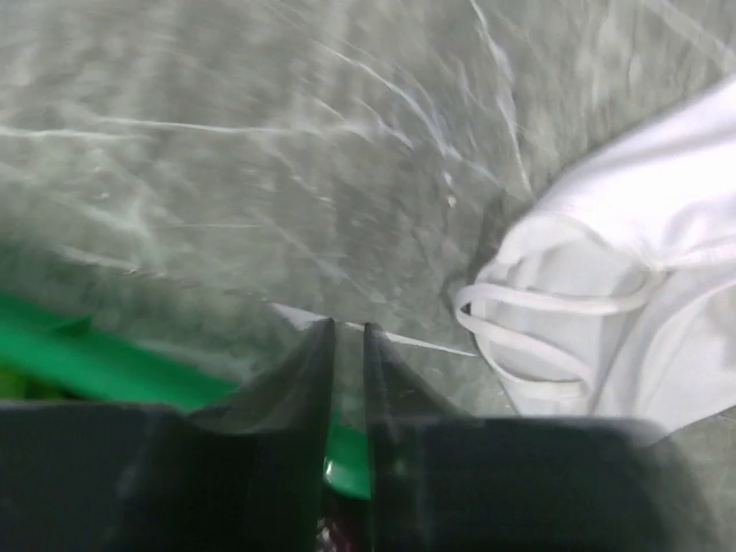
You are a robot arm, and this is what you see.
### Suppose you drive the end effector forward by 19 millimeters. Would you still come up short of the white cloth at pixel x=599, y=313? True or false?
true

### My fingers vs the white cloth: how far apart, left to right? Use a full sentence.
In the left-right direction, the white cloth is displaced from the claw by 113 millimeters to the right.

